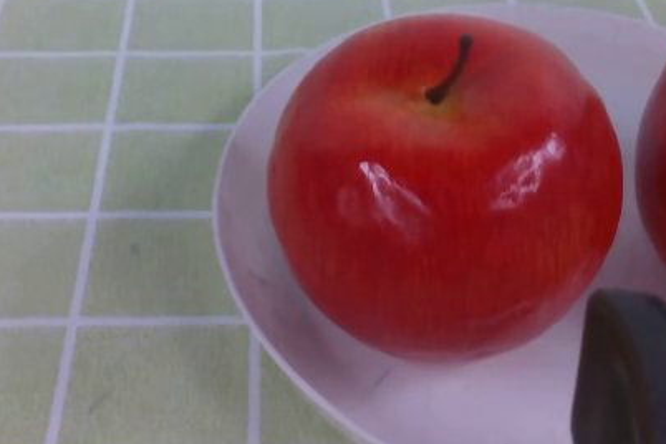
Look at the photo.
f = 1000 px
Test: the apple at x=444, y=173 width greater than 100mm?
No.

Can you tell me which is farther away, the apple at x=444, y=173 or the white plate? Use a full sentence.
Out of the apple at x=444, y=173 and the white plate, the one further from the camera is the white plate.

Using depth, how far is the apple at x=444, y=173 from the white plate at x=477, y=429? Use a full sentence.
The distance separating the apple at x=444, y=173 and the white plate at x=477, y=429 is roughly 71mm.

